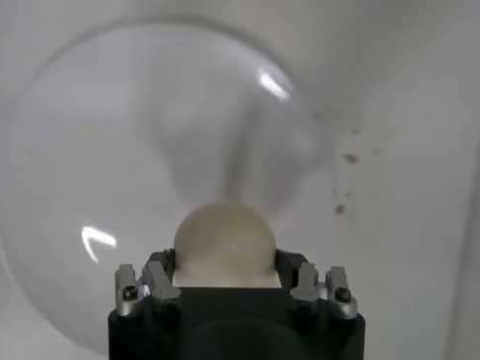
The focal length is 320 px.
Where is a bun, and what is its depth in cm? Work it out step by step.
Position in the image: (224, 242)
Edges: (173, 244), (275, 244)
Size in pixels = 275 - 173 = 102 px
Physical size ≈ 7.4 cm
Distance = focal length × physical size / size in pixels = 320 × 7.4 / 102 = 23.2 cm
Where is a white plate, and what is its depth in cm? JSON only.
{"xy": [90, 175], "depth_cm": 31.3}
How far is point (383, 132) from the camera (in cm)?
35.0
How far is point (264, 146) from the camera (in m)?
0.329
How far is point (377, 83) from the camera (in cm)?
34.7
